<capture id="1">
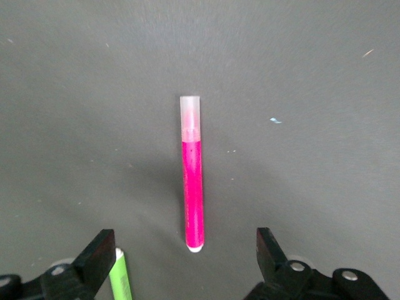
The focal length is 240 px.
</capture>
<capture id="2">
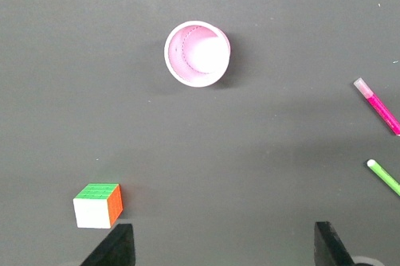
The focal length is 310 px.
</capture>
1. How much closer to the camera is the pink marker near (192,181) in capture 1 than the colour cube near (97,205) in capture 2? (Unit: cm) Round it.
35 cm
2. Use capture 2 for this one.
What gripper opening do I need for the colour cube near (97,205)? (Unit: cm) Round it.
9 cm
